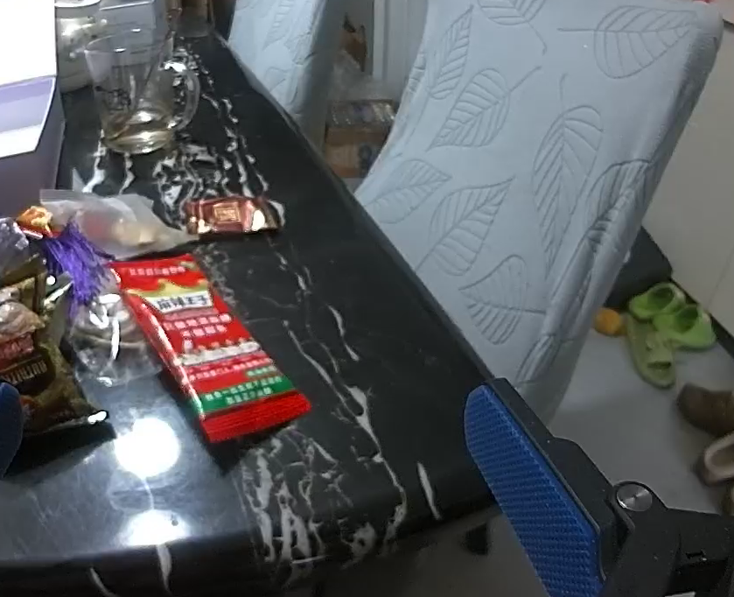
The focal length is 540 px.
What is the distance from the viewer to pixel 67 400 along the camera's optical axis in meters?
0.219

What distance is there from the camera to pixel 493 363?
0.570 m

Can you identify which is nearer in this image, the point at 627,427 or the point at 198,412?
the point at 198,412

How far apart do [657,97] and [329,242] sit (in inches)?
12.98

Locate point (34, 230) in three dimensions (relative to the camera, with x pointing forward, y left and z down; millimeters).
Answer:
(300, 214, -40)

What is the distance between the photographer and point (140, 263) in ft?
0.987

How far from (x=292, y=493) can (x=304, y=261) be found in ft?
0.571

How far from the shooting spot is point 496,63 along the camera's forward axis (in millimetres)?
591

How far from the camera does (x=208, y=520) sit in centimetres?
21.1

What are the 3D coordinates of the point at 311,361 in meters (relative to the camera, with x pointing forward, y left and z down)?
(0.291, 0.030, 0.035)

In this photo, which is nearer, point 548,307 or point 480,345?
point 548,307

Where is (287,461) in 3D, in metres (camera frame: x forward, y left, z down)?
(0.241, 0.034, 0.076)

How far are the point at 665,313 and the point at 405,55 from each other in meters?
1.487

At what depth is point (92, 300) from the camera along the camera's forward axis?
0.268m

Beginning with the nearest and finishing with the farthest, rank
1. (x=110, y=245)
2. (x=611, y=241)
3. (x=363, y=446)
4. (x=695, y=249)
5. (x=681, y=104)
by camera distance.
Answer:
(x=363, y=446), (x=110, y=245), (x=681, y=104), (x=611, y=241), (x=695, y=249)

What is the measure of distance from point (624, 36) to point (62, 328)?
55.0cm

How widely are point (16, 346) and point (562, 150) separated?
510 millimetres

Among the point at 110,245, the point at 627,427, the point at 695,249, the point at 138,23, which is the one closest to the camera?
the point at 110,245

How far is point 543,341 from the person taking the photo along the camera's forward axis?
533 mm

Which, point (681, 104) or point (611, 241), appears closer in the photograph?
point (681, 104)

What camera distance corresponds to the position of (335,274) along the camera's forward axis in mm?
352

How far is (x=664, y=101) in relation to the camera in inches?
16.19

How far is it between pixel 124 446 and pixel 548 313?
0.424m
